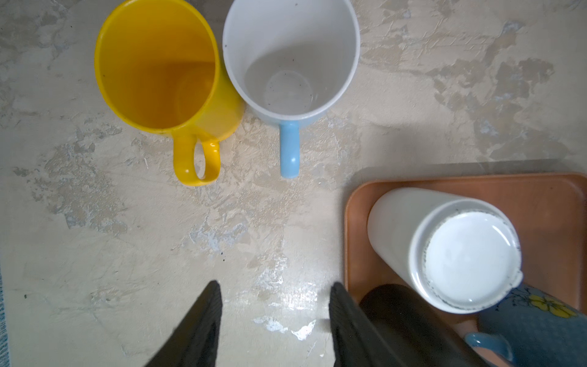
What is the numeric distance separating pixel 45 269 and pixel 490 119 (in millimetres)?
535

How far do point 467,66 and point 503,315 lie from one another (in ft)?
0.814

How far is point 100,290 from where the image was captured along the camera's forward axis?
0.244m

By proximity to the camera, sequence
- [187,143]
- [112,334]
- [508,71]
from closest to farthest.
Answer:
[187,143] → [508,71] → [112,334]

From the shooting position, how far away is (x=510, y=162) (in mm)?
226

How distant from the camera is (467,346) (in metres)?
0.159

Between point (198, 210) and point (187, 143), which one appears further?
point (198, 210)

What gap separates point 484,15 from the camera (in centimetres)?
21.8

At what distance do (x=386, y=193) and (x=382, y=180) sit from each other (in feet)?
0.059

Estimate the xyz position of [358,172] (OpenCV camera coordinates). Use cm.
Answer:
(8.6, -0.5, 22.9)

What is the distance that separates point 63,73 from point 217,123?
216 millimetres

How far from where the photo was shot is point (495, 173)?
22.7 centimetres

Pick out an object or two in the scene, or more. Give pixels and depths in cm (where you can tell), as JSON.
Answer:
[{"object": "yellow mug", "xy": [159, 63], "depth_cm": 18.0}, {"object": "light blue mug", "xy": [290, 57]}, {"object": "white mug", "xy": [445, 248], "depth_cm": 14.8}]

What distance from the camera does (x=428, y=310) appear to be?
0.197 m

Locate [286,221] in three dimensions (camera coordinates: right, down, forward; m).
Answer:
(0.005, 0.048, 0.235)

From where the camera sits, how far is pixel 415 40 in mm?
220

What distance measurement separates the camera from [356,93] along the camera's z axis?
22.5 cm

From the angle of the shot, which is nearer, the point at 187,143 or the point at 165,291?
the point at 187,143
